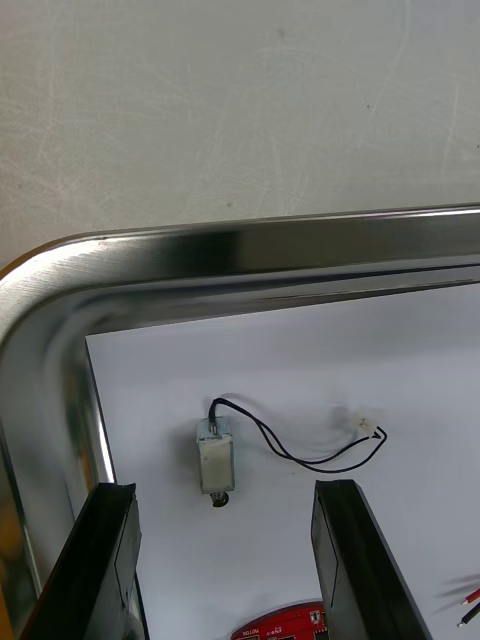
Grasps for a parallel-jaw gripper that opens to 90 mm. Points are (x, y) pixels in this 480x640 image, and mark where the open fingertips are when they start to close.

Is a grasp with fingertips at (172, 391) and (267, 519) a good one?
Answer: Yes

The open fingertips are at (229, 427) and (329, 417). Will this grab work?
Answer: No

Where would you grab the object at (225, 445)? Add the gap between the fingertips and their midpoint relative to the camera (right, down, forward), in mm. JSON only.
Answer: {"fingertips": [[165, 466], [264, 458]], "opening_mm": 33, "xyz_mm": [-5, 50, 129]}

